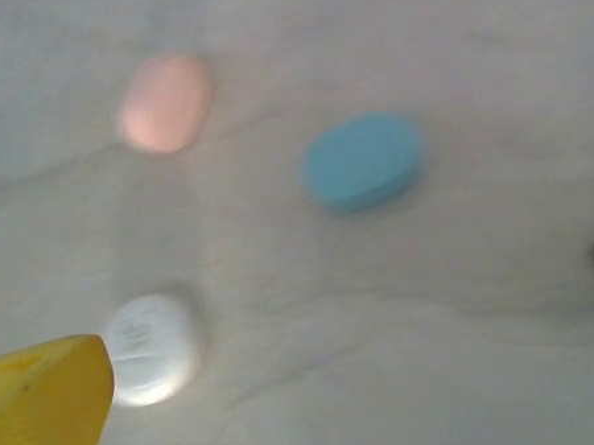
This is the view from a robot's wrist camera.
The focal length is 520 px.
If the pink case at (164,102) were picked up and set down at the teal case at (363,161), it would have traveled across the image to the right.
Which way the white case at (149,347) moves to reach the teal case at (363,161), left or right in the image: right.
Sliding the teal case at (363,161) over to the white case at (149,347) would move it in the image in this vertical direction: down.
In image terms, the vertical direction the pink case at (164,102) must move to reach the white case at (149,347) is down.
